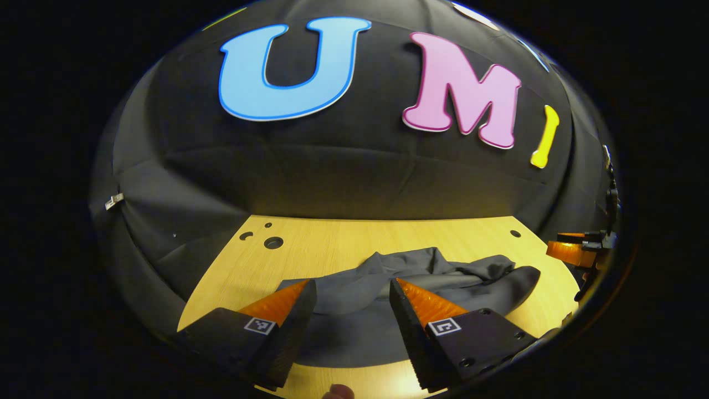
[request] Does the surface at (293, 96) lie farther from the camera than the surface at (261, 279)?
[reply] no
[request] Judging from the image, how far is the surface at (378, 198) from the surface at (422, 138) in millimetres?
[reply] 207 millimeters
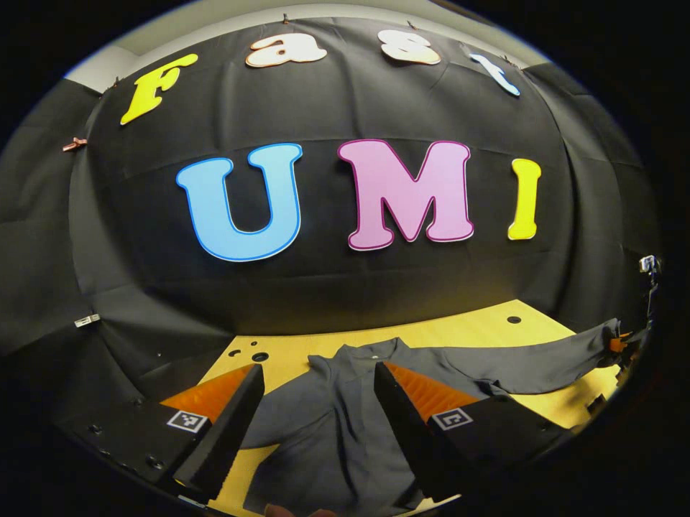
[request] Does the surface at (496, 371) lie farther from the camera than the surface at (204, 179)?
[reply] no
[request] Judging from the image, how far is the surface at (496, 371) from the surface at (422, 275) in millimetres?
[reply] 364 millimeters
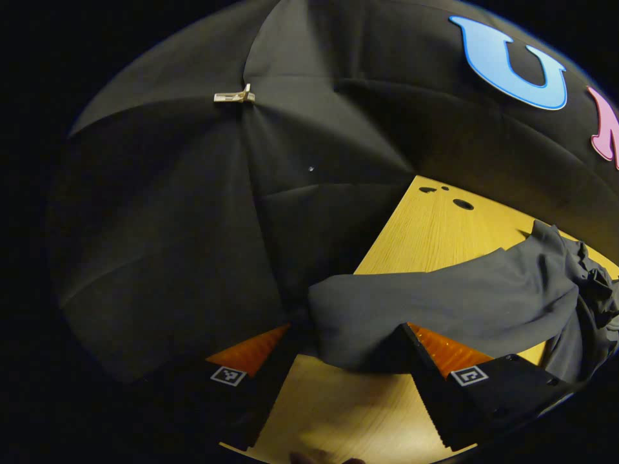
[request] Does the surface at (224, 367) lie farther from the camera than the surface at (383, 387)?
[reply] no
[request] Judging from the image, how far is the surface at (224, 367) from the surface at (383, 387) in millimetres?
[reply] 123 millimeters
